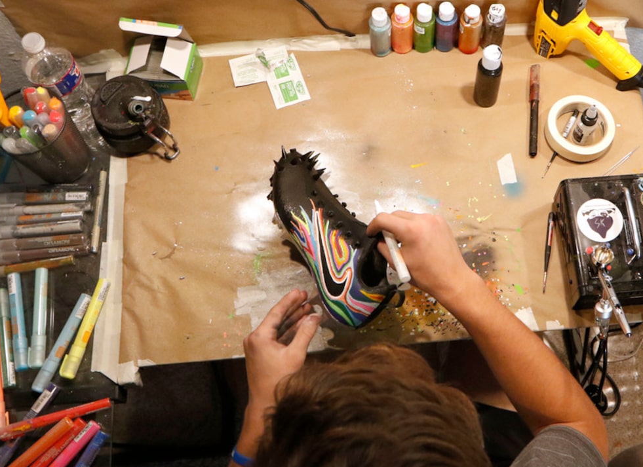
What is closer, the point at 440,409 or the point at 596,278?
the point at 440,409

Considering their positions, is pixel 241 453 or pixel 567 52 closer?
pixel 241 453

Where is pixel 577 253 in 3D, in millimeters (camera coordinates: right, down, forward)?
(387, 30, 893)

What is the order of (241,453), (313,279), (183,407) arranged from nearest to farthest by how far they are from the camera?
(241,453)
(313,279)
(183,407)

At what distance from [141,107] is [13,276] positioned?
1.21 feet

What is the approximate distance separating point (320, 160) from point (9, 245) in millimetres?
572

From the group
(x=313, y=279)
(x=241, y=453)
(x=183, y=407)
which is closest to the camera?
(x=241, y=453)

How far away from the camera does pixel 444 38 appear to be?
1067mm

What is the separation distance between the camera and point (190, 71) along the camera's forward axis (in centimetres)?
107

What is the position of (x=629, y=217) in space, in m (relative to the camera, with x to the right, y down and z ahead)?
(0.47, -0.02, 0.90)

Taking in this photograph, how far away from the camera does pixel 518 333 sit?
831 millimetres

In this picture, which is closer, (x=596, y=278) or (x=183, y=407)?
(x=596, y=278)

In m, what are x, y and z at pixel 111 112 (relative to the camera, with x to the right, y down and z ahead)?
(-0.37, -0.21, 1.00)

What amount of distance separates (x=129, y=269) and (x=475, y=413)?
24.4 inches

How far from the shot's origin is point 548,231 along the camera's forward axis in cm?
95

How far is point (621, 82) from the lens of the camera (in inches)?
40.8

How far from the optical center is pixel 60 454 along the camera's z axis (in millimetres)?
912

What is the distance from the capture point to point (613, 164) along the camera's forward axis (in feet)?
3.27

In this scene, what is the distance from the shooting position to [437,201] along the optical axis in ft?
3.27

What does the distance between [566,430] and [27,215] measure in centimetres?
94

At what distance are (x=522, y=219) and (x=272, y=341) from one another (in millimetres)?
465

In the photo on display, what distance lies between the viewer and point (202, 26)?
1093 millimetres

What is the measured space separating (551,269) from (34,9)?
1.00m
